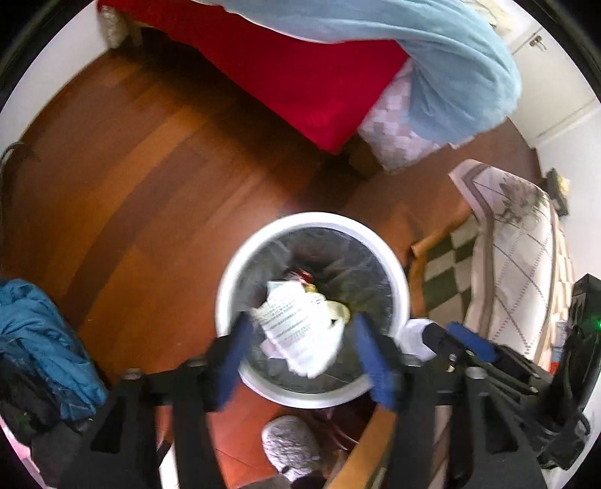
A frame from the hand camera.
### Of the spot at pixel (181, 103) and the spot at pixel (472, 154), which one is farther from the camera?
the spot at pixel (472, 154)

### Depth to the spot at pixel (334, 77), please.
345 mm

### what is distance of the spot at pixel (332, 388) to the camera
277 mm

